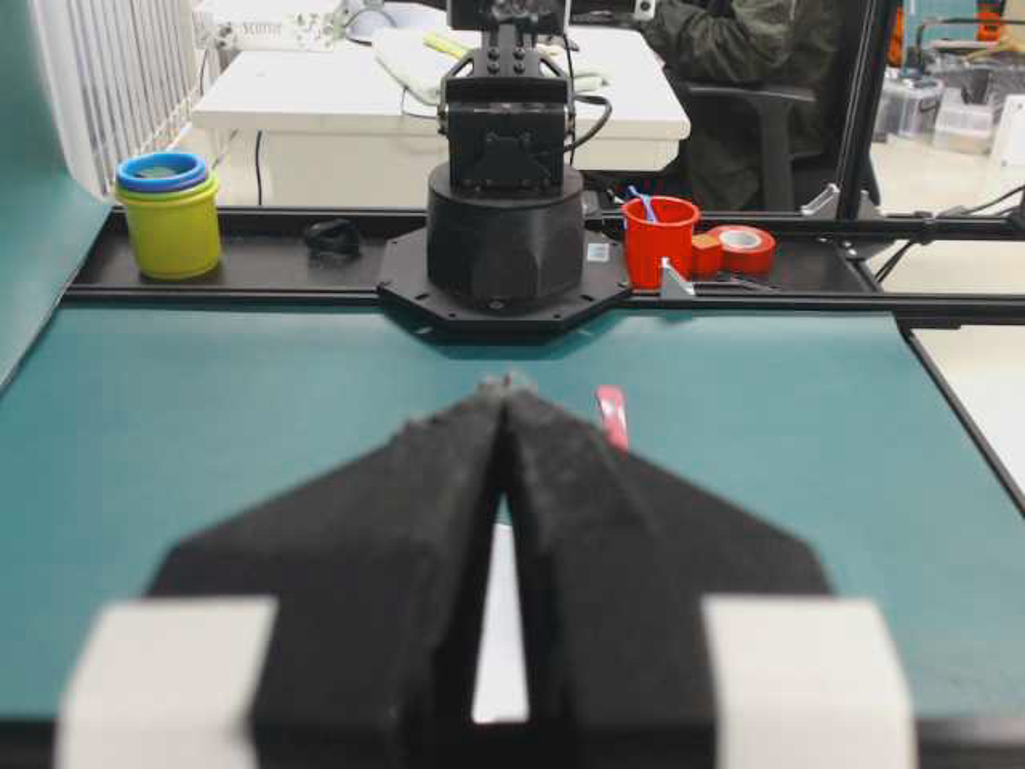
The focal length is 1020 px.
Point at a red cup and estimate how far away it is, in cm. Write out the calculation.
Location: (660, 241)
Edge pixels: (625, 243), (691, 243)
Size in the image = 691 - 625 = 66 px
Real size ≈ 5.4 cm
Distance = focal length * real size / size in the image = 1020 * 5.4 / 66 = 83.5 cm
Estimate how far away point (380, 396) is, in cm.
69.8
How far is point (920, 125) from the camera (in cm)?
371.2
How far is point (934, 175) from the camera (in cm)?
347.8
